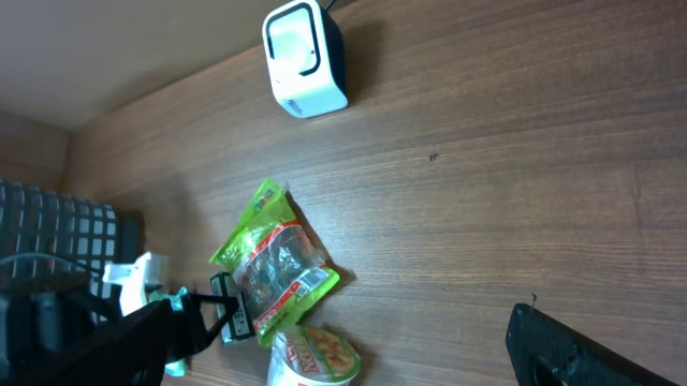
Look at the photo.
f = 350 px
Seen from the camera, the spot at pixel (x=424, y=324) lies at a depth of 362 mm.
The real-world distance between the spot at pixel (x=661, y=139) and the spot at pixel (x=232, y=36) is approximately 564 mm.
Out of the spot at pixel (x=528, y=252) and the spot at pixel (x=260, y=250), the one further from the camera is the spot at pixel (x=260, y=250).
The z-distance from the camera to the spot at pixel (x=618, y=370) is 60 mm.
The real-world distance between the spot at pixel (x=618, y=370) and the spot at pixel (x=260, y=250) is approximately 417 mm.
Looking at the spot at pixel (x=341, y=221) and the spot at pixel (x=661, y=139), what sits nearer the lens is the spot at pixel (x=661, y=139).
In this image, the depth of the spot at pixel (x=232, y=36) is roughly 564 mm.
